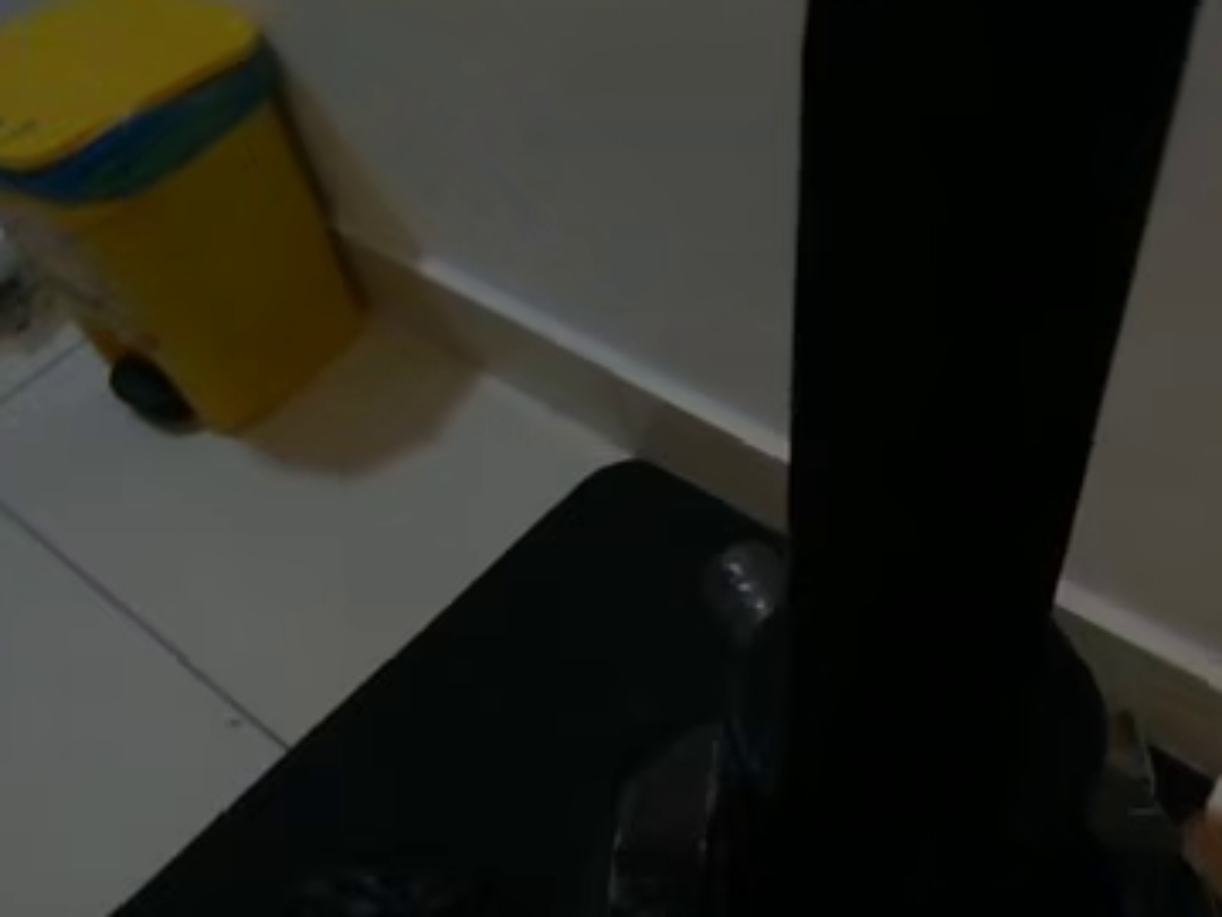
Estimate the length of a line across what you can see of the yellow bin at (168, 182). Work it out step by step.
Physical size: about 20.6 cm
Endpoints: (51, 281), (274, 93)
Apparent size = sqrt((274 - 51)^2 + (281 - 93)^2) = 292 px
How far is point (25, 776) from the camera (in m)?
0.84
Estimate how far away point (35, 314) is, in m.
1.09
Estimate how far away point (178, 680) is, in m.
0.86
